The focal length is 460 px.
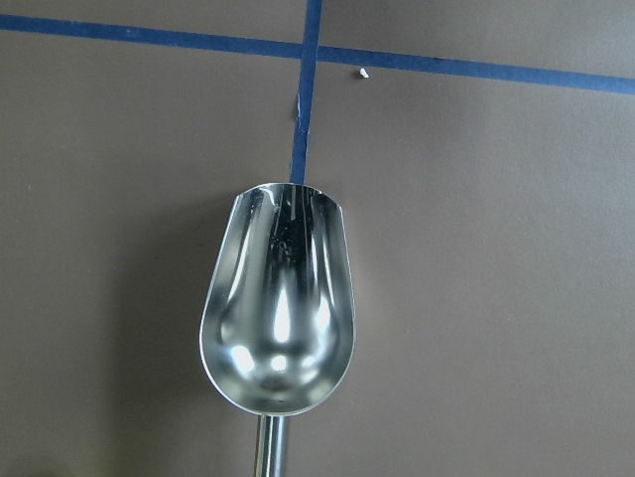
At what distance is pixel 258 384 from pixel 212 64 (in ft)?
0.707

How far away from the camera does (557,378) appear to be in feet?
1.101

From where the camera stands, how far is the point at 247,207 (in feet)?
1.002

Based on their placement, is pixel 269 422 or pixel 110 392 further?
pixel 110 392

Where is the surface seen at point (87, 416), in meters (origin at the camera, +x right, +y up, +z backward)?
(-0.168, -0.131, -0.334)

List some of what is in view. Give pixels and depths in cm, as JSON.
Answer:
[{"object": "metal scoop", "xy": [277, 318], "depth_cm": 30.0}]

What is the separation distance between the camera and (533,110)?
1.044 ft

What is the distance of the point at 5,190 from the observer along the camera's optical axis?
319 millimetres

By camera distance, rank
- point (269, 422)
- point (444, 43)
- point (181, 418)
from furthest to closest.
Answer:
point (181, 418), point (444, 43), point (269, 422)

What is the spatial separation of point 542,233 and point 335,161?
0.155m

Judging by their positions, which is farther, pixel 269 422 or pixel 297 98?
pixel 297 98

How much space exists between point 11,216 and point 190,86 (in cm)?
15.6

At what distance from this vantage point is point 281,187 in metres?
0.315

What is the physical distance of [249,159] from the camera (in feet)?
1.048

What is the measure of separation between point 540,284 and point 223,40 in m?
0.280

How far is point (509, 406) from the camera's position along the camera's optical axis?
1.106 ft

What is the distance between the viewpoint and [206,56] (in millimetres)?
313

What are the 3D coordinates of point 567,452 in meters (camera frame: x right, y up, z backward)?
(0.185, -0.161, -0.341)
